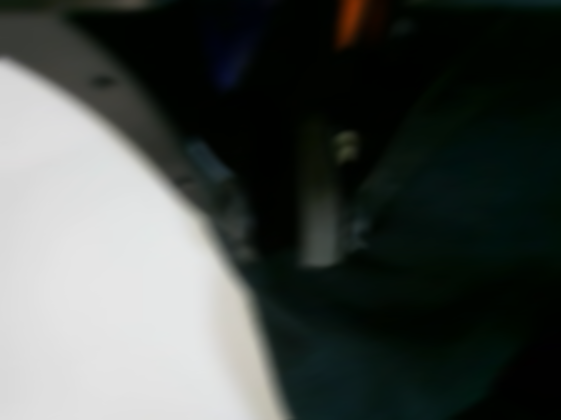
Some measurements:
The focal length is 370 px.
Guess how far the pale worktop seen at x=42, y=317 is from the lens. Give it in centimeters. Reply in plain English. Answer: About 12.8cm.
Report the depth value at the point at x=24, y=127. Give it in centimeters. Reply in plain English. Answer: The camera is 11.1cm from the point at x=24, y=127.
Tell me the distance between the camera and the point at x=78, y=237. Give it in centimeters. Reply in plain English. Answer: It's 12.4cm away.
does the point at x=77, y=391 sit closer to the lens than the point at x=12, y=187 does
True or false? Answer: false
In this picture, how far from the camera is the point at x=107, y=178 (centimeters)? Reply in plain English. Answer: 12.1cm from the camera.
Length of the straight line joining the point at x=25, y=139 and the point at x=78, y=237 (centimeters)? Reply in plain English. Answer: Close to 3.4cm.
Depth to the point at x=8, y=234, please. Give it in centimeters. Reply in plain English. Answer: It's about 11.8cm away.
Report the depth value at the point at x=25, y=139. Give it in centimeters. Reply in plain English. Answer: 11.2cm or so.
